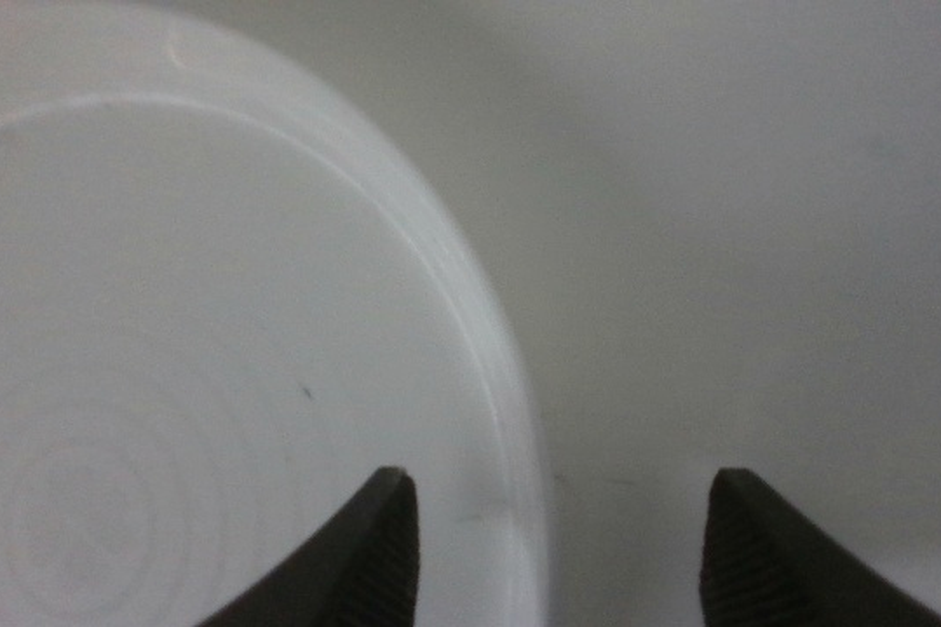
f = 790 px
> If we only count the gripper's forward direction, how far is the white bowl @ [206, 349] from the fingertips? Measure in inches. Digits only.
1.6
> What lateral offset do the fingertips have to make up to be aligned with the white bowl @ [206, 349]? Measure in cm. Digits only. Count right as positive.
-6.8
